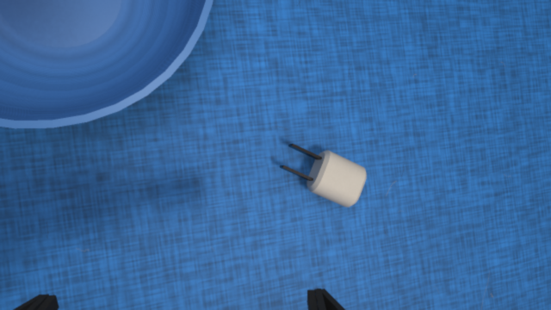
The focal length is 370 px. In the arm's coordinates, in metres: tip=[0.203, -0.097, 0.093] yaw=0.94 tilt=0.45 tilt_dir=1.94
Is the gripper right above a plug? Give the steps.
Plug: pixel (332, 176)
Where the gripper would land: (179, 244)
Error right in the image ≈ 0.079 m
Error up in the image ≈ 0.034 m
Image right, in the arm's axes = (cos(yaw), sin(yaw)) = (cos(0.94), sin(0.94)) = (0.590, 0.808)
Image up, in the arm's axes = (-sin(yaw), cos(yaw)) = (-0.808, 0.590)
Move = error right * image right + error up * image up = 0.079 * (0.590, 0.808) + 0.034 * (-0.808, 0.590) = (0.019, 0.084) m
New position = tip + move = (0.203, -0.097) + (0.019, 0.084) = (0.222, -0.013) m
Length of the move = sqrt(0.019^2 + 0.084^2) = 0.086 m
Lined up (within 0.02 m)? 0.086 >= 0.02, so no
